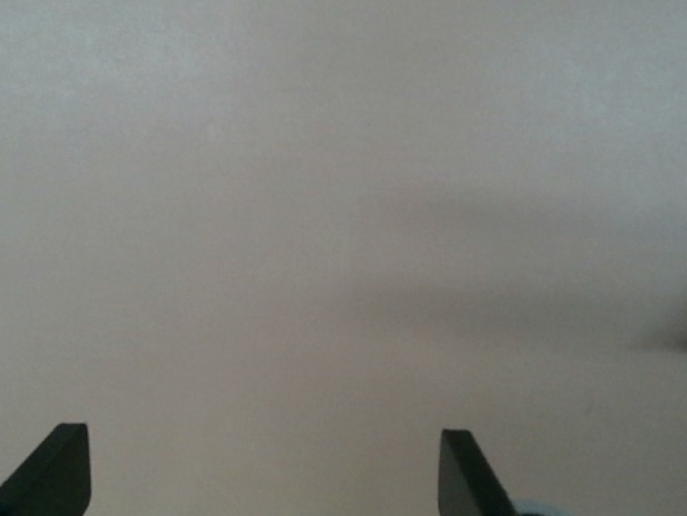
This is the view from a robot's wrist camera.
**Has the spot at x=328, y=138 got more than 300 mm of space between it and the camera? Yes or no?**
Yes.

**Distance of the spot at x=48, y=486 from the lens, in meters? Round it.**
0.12 m.

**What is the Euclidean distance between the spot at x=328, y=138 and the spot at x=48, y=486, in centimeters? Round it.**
47 cm.

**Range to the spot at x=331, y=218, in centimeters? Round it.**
58 cm.

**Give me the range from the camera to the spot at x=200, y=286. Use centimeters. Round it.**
59 cm.

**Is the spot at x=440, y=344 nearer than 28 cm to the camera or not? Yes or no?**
No.

